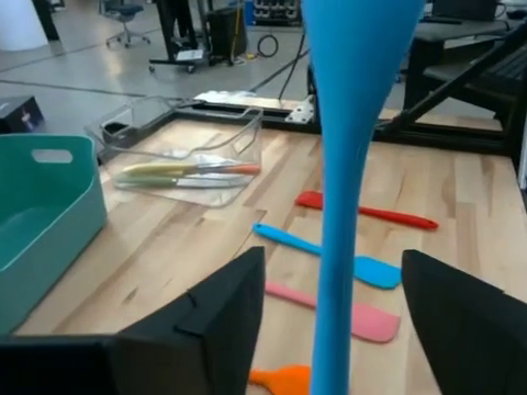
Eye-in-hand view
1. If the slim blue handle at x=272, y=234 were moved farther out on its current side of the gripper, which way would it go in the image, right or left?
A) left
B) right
A) left
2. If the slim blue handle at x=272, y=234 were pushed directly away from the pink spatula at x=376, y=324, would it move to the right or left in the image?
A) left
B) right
A) left
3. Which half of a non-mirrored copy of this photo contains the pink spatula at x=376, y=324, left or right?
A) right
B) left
A) right
